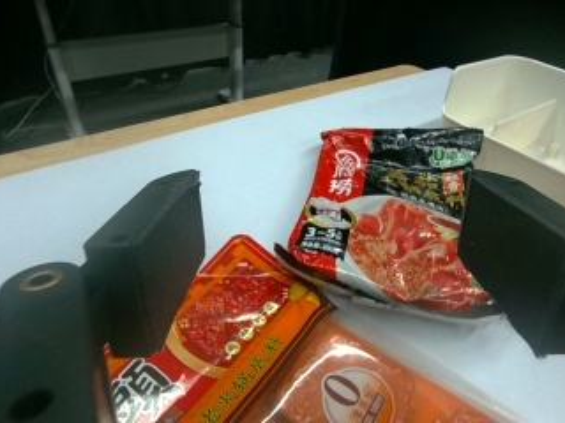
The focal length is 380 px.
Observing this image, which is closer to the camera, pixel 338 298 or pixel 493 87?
pixel 338 298

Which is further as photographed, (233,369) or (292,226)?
(292,226)

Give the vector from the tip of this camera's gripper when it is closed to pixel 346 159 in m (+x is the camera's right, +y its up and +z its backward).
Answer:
(0.048, 0.044, -0.248)

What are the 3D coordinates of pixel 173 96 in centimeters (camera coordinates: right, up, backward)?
(-57.6, 61.8, -208.9)

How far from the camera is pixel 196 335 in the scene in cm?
22.3

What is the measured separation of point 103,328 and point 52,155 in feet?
1.310

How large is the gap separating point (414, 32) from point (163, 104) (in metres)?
1.268

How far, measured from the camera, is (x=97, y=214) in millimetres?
313

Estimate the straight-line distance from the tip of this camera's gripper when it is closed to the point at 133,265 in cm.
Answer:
5.5

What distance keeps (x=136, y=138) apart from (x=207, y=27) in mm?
1568

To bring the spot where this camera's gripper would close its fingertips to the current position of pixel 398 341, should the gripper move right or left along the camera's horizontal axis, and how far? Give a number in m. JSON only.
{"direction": "right", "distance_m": 0.060}

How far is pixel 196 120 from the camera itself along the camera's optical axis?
0.490m

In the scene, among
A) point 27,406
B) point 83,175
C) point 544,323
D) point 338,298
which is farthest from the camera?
point 83,175

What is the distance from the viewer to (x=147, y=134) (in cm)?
45.1

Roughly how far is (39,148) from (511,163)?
0.471 meters

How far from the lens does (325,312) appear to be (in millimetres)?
233

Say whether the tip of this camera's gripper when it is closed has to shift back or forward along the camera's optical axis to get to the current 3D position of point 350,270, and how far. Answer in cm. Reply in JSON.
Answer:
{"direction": "forward", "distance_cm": 12.6}

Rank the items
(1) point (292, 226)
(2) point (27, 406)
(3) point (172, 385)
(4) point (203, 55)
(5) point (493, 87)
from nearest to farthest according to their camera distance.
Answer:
(2) point (27, 406)
(3) point (172, 385)
(1) point (292, 226)
(5) point (493, 87)
(4) point (203, 55)

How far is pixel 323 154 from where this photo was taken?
1.155 feet

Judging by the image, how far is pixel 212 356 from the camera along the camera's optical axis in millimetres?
211

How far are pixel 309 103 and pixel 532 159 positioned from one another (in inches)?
11.08

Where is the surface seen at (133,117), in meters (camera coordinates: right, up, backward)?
(-0.703, 0.448, -1.866)

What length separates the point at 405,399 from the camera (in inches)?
7.42

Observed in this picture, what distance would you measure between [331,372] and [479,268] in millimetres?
125

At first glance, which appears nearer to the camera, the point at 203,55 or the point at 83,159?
the point at 83,159

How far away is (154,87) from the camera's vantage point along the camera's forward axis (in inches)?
85.27

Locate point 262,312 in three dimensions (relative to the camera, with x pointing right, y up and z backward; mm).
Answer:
(-12, -62, -235)
